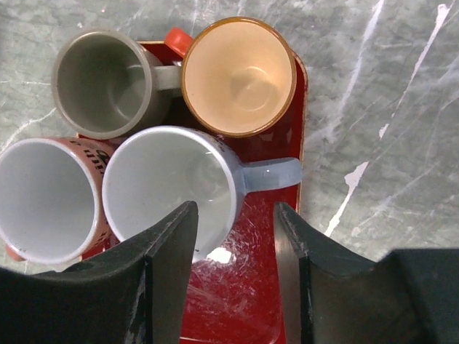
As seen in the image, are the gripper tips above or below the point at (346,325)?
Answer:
Above.
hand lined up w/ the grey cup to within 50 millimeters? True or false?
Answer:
False.
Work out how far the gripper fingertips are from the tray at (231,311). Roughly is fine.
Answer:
139 millimeters.
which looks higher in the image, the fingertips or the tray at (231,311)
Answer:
The fingertips.
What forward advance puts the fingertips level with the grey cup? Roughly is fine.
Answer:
114 millimeters.
